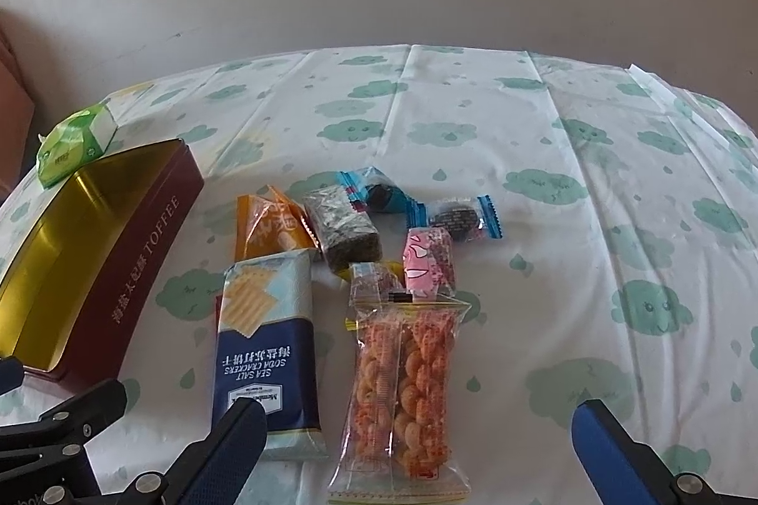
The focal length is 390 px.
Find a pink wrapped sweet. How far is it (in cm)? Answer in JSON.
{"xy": [430, 261], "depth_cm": 20.9}
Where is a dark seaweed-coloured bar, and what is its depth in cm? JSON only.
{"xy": [345, 234], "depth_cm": 23.0}
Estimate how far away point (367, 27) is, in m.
1.005
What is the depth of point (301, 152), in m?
0.334
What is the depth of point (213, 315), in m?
0.229
